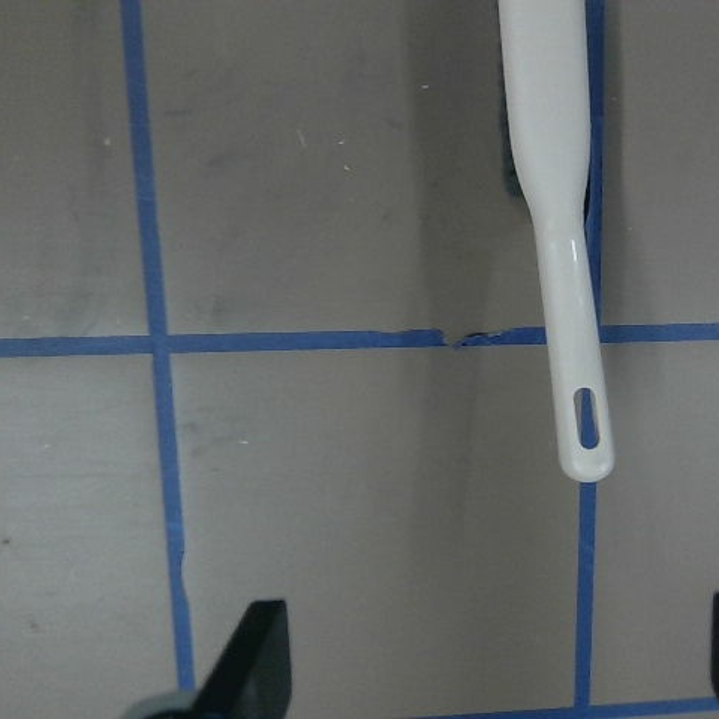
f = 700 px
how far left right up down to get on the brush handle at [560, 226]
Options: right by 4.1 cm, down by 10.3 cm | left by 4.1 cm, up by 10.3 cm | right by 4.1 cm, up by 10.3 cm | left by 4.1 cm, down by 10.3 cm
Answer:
right by 4.1 cm, up by 10.3 cm
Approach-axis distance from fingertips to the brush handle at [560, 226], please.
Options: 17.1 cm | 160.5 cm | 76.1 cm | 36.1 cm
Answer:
17.1 cm
